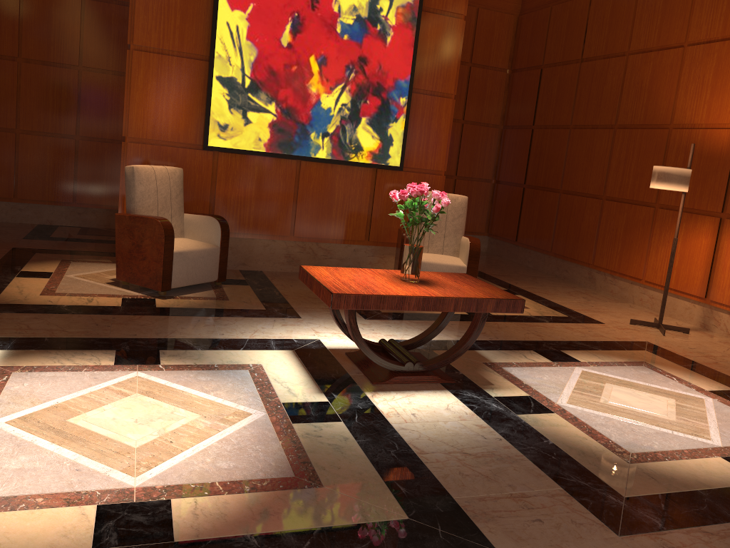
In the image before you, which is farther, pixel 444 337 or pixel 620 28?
pixel 620 28

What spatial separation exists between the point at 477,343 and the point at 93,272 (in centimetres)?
328

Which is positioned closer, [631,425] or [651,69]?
[631,425]

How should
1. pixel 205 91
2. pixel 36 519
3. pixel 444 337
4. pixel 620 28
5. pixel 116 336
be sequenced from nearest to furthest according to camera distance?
1. pixel 36 519
2. pixel 116 336
3. pixel 444 337
4. pixel 205 91
5. pixel 620 28

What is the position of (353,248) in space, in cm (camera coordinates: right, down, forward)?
(-12, 0, 656)

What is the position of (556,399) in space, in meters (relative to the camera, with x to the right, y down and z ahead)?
(1.09, 0.86, 3.61)

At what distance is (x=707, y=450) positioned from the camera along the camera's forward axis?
10.3 ft

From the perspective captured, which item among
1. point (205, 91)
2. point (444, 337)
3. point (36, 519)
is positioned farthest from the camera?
point (205, 91)

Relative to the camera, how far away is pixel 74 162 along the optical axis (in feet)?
24.7

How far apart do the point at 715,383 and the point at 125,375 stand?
3.74 metres

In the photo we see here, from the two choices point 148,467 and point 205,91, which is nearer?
point 148,467

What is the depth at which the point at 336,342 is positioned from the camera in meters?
4.22

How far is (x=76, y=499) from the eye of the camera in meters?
2.13

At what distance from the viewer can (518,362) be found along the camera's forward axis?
13.9 feet

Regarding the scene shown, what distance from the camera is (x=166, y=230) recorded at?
479 cm

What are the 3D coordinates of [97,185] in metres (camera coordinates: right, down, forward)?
(-3.24, -0.76, 7.64)

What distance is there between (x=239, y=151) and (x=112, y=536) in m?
4.36

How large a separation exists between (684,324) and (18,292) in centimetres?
574

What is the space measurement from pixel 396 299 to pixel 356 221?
318 centimetres

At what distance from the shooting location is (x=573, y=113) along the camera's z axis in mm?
7823

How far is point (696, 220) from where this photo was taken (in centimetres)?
599

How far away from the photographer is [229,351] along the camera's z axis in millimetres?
3793

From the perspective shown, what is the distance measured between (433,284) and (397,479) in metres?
1.48
